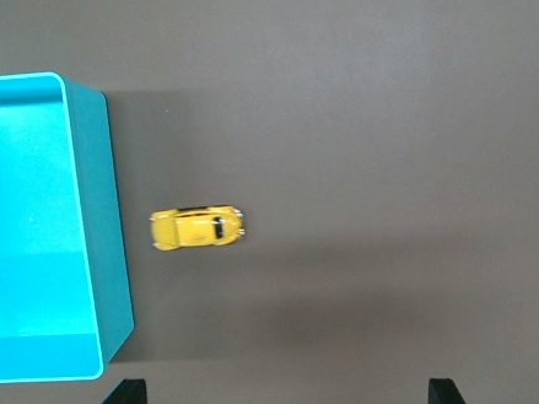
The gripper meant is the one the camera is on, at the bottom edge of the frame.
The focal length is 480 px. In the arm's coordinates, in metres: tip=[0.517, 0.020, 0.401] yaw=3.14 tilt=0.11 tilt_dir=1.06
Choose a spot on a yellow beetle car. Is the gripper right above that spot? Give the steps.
Yellow beetle car: at (198, 227)
Going straight down, the gripper lands at: (329, 195)
Gap right in the picture ≈ -0.149 m
Gap up in the picture ≈ -0.029 m
Picture right, in the arm's axes = (cos(yaw), sin(yaw)) = (cos(3.14), sin(3.14)) = (-1.000, 0.002)
Picture up, in the arm's axes = (-sin(yaw), cos(yaw)) = (-0.002, -1.000)
Move = gap right × picture right + gap up × picture up = -0.149 × (-1.000, 0.002) + (-0.029) × (-0.002, -1.000) = (0.149, 0.029) m
Target = tip + move = (0.517, 0.020) + (0.149, 0.029) = (0.666, 0.049) m
Distance to move = √(0.149² + 0.029²) = 0.152 m
Lined up (within 0.02 m)? 0.152 ≥ 0.02, so no
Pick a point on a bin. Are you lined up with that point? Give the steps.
Bin: at (103, 215)
Going straight down, the gripper lands at: (329, 195)
Gap right in the picture ≈ -0.252 m
Gap up in the picture ≈ -0.011 m
Picture right, in the arm's axes = (cos(yaw), sin(yaw)) = (cos(3.14), sin(3.14)) = (-1.000, 0.002)
Picture up, in the arm's axes = (-sin(yaw), cos(yaw)) = (-0.002, -1.000)
Move = gap right × picture right + gap up × picture up = -0.252 × (-1.000, 0.002) + (-0.011) × (-0.002, -1.000) = (0.252, 0.010) m
Target = tip + move = (0.517, 0.020) + (0.252, 0.010) = (0.769, 0.030) m
Distance to move = √(0.252² + 0.010²) = 0.252 m
Lined up (within 0.02 m)? 0.252 ≥ 0.02, so no
